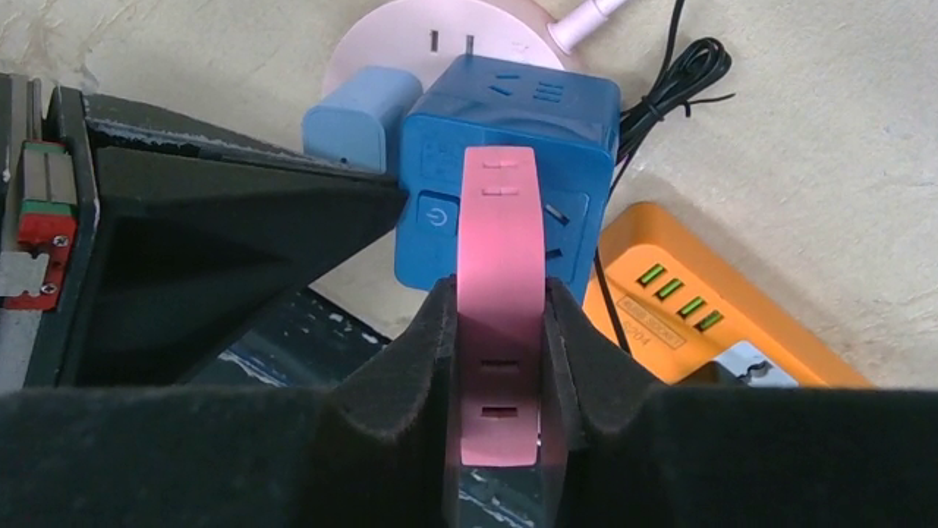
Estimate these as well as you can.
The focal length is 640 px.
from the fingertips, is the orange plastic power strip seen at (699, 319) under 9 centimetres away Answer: No.
